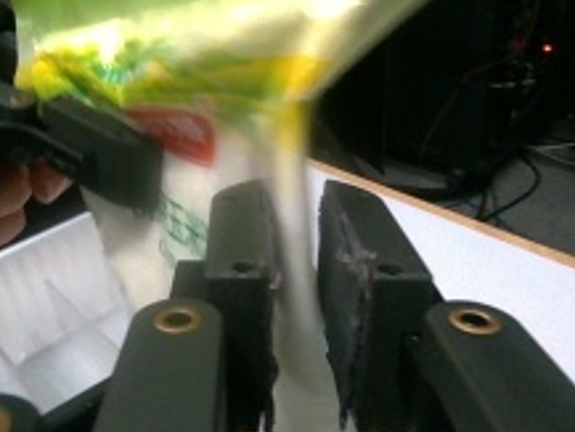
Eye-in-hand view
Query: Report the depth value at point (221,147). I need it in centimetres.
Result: I'd say 13.1 centimetres.
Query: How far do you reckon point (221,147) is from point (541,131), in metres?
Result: Roughly 2.287 metres in a straight line.
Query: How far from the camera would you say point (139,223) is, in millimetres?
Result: Estimated at 172 millimetres.
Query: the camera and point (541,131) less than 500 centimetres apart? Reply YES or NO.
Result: YES
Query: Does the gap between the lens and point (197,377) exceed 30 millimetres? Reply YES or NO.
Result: YES
